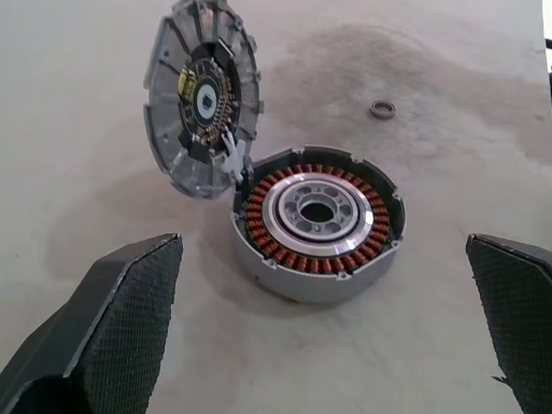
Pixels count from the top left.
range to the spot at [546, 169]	29 centimeters.
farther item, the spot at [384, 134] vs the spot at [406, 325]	The spot at [384, 134].
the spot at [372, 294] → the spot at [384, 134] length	13 centimeters.
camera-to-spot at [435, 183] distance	27 centimeters.
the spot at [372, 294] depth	22 centimeters.
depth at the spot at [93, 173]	27 centimeters.
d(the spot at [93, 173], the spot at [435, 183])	22 centimeters.
